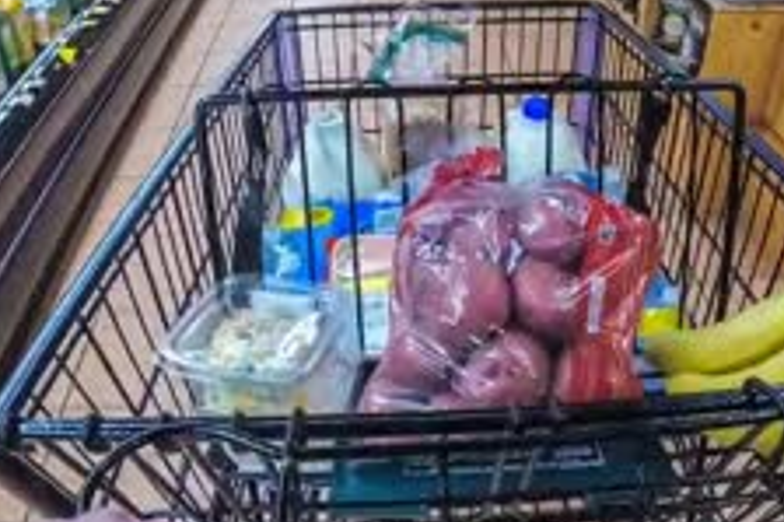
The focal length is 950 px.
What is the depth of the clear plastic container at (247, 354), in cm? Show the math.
Edges: (159, 347), (358, 347)
Real size ≈ 19.5 cm
Apparent size = 358 − 159 = 199 px
Depth = focal length × real size / apparent size = 950 × 19.5 / 199 = 93.1 cm
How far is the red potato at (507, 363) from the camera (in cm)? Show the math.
Edges: (453, 378), (550, 378)
Real size ≈ 8.1 cm
Apparent size = 550 − 453 = 97 px
Depth = focal length × real size / apparent size = 950 × 8.1 / 97 = 79.3 cm
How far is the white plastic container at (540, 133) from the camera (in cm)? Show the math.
Edges: (541, 93), (541, 179)
Real size ≈ 12.7 cm
Apparent size = 179 − 93 = 86 px
Depth = focal length × real size / apparent size = 950 × 12.7 / 86 = 140.3 cm
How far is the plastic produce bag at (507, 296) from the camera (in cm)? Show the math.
Edges: (391, 264), (657, 264)
Real size ≈ 23.4 cm
Apparent size = 657 − 391 = 266 px
Depth = focal length × real size / apparent size = 950 × 23.4 / 266 = 83.6 cm
